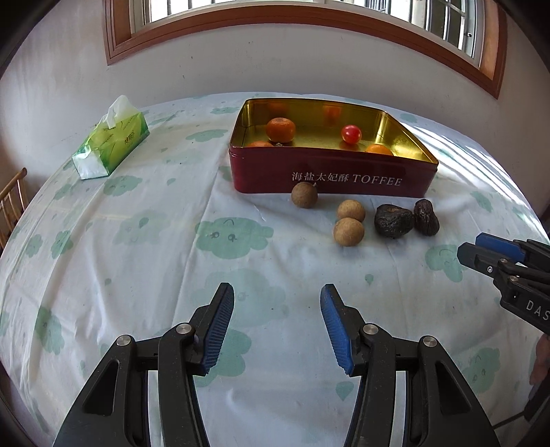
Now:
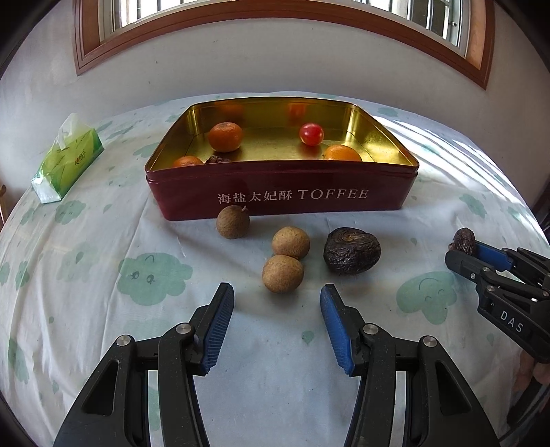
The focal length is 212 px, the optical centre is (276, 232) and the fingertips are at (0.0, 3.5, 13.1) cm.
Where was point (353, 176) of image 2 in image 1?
[391, 167]
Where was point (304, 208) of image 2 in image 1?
[355, 190]
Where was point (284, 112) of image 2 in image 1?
[323, 113]
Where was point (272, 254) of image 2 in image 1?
[339, 219]
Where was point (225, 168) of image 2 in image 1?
[295, 151]
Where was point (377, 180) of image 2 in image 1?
[408, 172]
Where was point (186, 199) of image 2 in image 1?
[263, 174]
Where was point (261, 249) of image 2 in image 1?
[327, 217]
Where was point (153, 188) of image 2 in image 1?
[235, 162]
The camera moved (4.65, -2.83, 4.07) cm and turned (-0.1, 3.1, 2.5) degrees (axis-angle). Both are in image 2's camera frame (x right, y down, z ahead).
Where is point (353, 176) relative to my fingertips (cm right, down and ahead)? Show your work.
Same point in image 1: (391, 167)
Lens distortion: too large to triangulate
Depth by eye ≈ 15.1 cm
Right of the camera ≈ 5.9 cm
Down from the camera ≈ -4.3 cm
Offset = (right, down, depth) − fingertips = (5.9, -4.3, 15.1) − (0.0, 3.5, 13.1) = (5.9, -7.8, 2.0) cm
Between the fingers? no
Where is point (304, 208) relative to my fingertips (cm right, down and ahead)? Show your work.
Same point in image 1: (355, 190)
Lens distortion: too large to triangulate
Depth by eye ≈ 17.3 cm
Right of the camera = (x − centre x) × depth / focal length = (304 − 276) × 17.3 / 212 = 2.3 cm
Down from the camera = (y − centre y) × depth / focal length = (208 − 232) × 17.3 / 212 = -2.0 cm
Offset = (right, down, depth) − fingertips = (2.3, -2.0, 17.3) − (0.0, 3.5, 13.1) = (2.3, -5.5, 4.2) cm
Between the fingers? no
